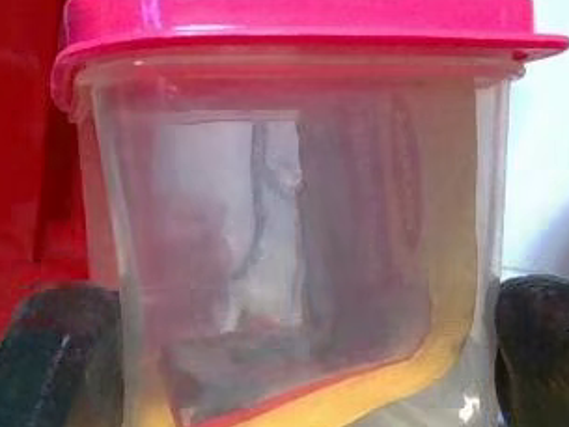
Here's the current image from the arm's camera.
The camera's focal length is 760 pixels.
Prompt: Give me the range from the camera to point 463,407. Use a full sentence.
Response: The depth of point 463,407 is 4.2 inches.

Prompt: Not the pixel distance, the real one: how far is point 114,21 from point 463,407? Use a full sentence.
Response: The 3D distance between point 114,21 and point 463,407 comes to 2.8 inches.

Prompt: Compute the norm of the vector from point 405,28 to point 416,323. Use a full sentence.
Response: The segment joining point 405,28 and point 416,323 has a length of 1.6 inches.

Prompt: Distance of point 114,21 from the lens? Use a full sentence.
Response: The distance from the camera to point 114,21 is 3.7 inches.

